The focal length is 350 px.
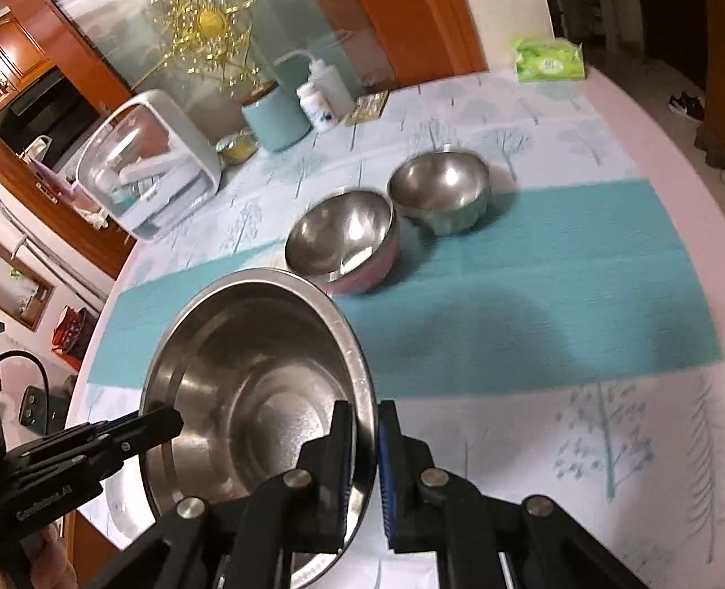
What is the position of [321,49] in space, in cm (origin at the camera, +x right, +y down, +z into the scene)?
(-8.6, -52.7, 60.0)

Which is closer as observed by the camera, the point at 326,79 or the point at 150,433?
the point at 150,433

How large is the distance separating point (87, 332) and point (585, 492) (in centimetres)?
177.7

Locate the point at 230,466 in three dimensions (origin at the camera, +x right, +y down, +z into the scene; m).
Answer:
(-0.076, 0.097, 0.169)

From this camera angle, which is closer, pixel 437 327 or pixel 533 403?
pixel 533 403

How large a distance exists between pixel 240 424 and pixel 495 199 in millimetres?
341

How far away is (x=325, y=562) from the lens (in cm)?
9.5

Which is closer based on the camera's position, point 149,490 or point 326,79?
point 149,490

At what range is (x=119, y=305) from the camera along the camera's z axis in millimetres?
631

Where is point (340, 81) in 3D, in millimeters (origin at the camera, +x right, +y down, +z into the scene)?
(-43, -433, 603)

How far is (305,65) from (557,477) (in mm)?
754

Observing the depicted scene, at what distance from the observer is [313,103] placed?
0.58 m

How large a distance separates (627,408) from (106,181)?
91.0cm

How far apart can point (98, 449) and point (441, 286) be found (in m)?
0.31

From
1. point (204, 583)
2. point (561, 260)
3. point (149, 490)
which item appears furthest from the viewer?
point (561, 260)

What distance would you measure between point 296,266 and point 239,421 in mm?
192

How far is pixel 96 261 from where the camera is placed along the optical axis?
1.22 metres

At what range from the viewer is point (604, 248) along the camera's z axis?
0.28 meters

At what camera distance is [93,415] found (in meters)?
0.47

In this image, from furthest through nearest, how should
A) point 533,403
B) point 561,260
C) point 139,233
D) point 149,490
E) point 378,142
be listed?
point 139,233 > point 378,142 > point 561,260 > point 533,403 > point 149,490

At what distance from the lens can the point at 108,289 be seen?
55.74 inches

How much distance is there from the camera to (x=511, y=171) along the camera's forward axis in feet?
1.24

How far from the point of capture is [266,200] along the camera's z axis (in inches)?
22.13
